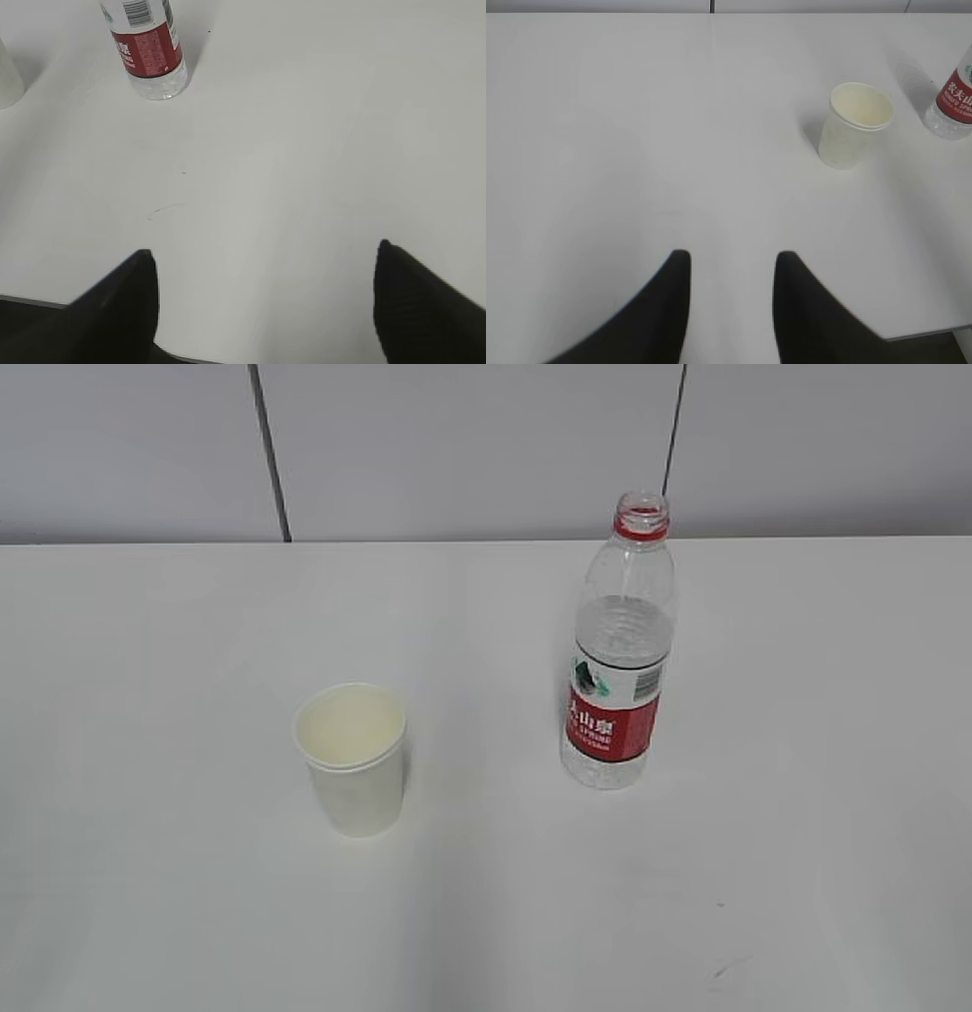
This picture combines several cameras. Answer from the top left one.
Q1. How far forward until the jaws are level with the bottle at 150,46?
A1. 31.9 centimeters.

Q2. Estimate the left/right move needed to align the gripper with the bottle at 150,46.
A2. Left: 10.3 centimeters.

